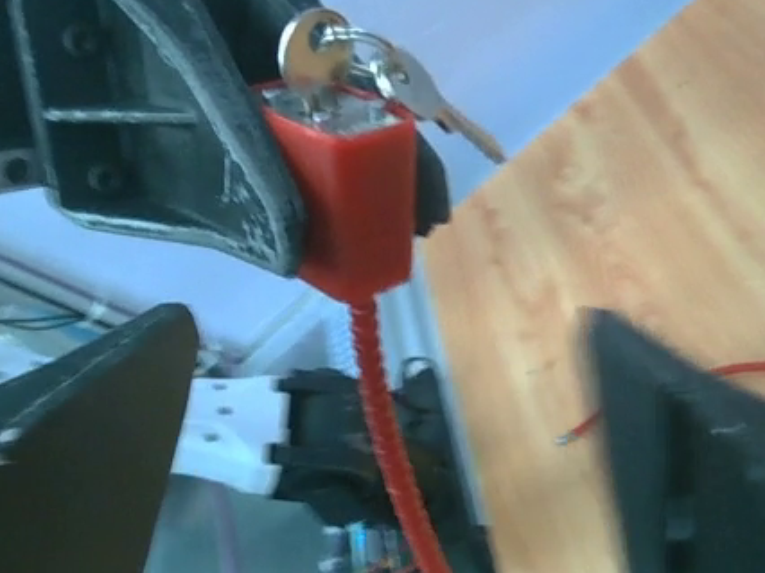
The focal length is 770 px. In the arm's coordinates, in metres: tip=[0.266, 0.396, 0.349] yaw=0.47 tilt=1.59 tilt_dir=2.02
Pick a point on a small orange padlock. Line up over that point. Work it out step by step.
Small orange padlock: pixel (347, 141)
Going straight down, the gripper lands at: (385, 323)
Error right in the picture ≈ 0.026 m (as if seen from straight overhead; perspective puts the point's pixel left of the landing spot)
Error up in the picture ≈ 0.003 m
Picture right, in the arm's axes = (cos(yaw), sin(yaw)) = (cos(0.47), sin(0.47)) = (0.892, 0.453)
Picture up, in the arm's axes = (-sin(yaw), cos(yaw)) = (-0.453, 0.892)
Move = error right × picture right + error up × picture up = 0.026 × (0.892, 0.453) + 0.003 × (-0.453, 0.892) = (0.022, 0.014) m
New position = tip + move = (0.266, 0.396) + (0.022, 0.014) = (0.288, 0.410) m
Length of the move = √(0.022² + 0.014²) = 0.026 m
Lined up to begin with (within 0.02 m)? 0.026 ≥ 0.02, so no
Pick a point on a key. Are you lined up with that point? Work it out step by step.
Key: pixel (404, 83)
Going straight down, the gripper lands at: (385, 323)
Error right in the picture ≈ 0.031 m
Error up in the picture ≈ 0.020 m
Picture right, in the arm's axes = (cos(yaw), sin(yaw)) = (cos(0.47), sin(0.47)) = (0.892, 0.453)
Picture up, in the arm's axes = (-sin(yaw), cos(yaw)) = (-0.453, 0.892)
Move = error right × picture right + error up × picture up = 0.031 × (0.892, 0.453) + 0.020 × (-0.453, 0.892) = (0.019, 0.032) m
New position = tip + move = (0.266, 0.396) + (0.019, 0.032) = (0.285, 0.428) m
Length of the move = √(0.019² + 0.032²) = 0.037 m
Lined up (within 0.02 m)? 0.037 ≥ 0.02, so no
